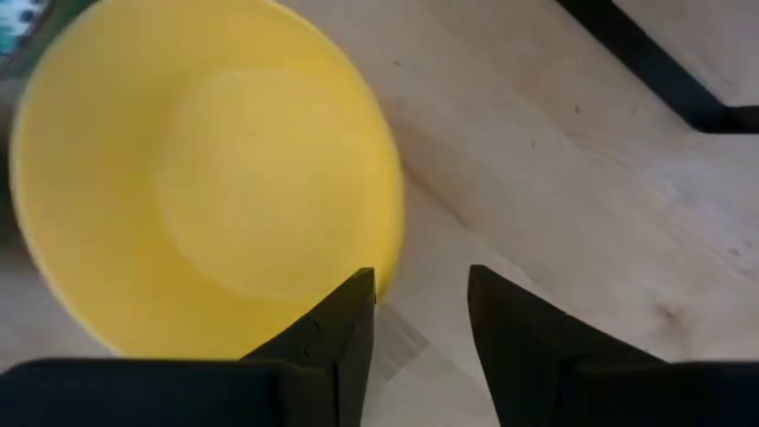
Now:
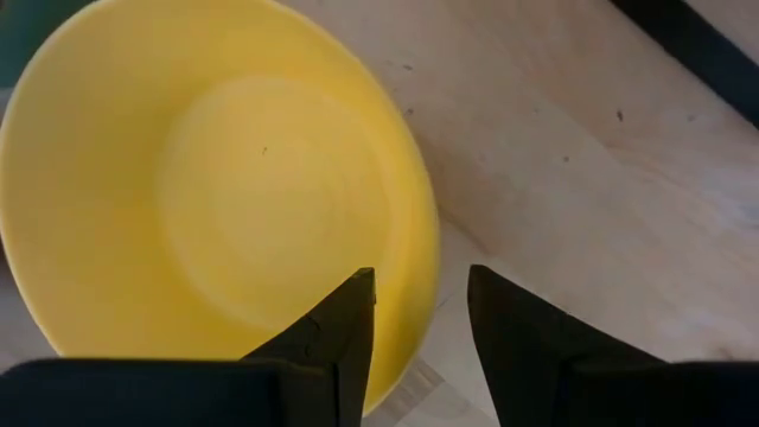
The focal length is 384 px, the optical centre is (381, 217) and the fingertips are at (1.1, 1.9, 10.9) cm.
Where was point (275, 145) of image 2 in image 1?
[262, 132]
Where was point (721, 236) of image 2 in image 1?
[662, 212]
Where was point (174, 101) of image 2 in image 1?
[172, 91]
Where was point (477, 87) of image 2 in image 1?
[457, 81]
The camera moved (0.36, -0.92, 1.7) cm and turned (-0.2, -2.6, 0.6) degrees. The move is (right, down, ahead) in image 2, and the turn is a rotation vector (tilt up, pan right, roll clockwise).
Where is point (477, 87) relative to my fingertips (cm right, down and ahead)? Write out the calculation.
Match in image 1: (457, 81)
Lens distortion: small
With the camera's turn undone = (457, 81) rotated by (0.2, 2.6, -0.6) degrees = (474, 77)
Parallax in y = 77 - 87 = -10 px
Pixels from centre = 77 - 217 = -140 px
Depth = (focal length × move down - pixels from centre × move ahead) / parallax = (384 × (-0.92) - (-140) × 1.7) / (-10) = (-353.28 - (-238)) / (-10) = -115.28 / (-10) = 11.5 cm
Right of the camera = (x - centre x) × depth / focal length = (477 - 381) × 11.5 / 384 = 2.9 cm
Down from the camera = (y - centre y) × depth / focal length = (87 - 217) × 11.5 / 384 = -3.9 cm
Offset = (right, down, depth) - fingertips = (2.9, -3.9, 11.5) - (1.1, 1.9, 10.9) = (1.8, -5.8, 0.6) cm
Between the fingers? no
